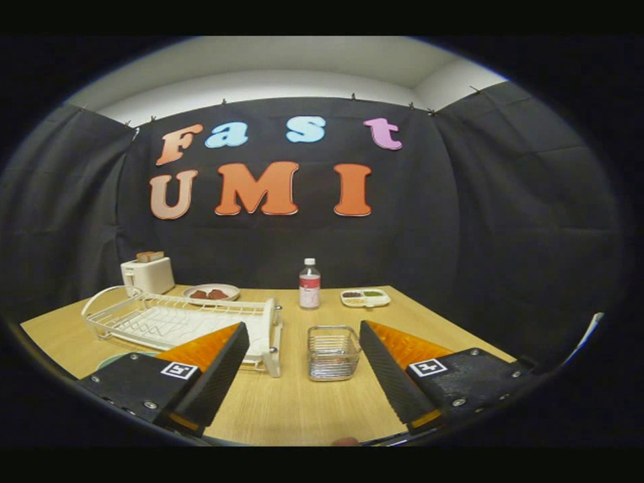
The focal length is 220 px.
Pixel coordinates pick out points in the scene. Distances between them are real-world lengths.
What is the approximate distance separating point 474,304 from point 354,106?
117.1 centimetres

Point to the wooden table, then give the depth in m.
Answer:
(291, 409), 0.197 m

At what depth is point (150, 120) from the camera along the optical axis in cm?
84.5

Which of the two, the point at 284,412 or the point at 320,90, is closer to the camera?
the point at 284,412

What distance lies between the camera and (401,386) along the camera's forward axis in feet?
0.223

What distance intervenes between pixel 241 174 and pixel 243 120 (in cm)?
34.3

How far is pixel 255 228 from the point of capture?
0.835 metres

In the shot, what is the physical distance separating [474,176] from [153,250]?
1519 mm

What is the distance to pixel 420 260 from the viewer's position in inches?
34.19

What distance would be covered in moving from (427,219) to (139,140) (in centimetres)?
156.4

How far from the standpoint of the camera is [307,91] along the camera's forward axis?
0.940m

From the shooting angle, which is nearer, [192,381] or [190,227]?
[192,381]

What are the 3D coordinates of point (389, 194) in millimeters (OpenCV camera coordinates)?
(284, -222, 869)

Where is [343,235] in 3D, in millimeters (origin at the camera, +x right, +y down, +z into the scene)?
(86, -29, 856)

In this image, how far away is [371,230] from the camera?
864 millimetres

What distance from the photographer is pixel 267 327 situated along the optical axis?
27.8 centimetres

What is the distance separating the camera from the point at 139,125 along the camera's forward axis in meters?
0.785

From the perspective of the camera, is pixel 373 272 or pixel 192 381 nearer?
pixel 192 381
